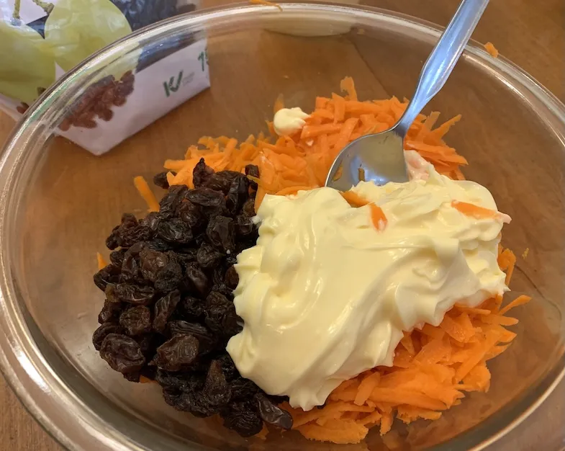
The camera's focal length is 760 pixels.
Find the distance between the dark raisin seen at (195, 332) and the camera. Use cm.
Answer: 26.4 centimeters, roughly.
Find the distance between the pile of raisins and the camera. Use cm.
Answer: 27.5 centimeters, roughly.
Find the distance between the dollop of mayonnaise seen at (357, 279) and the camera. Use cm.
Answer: 25.5 centimeters, roughly.
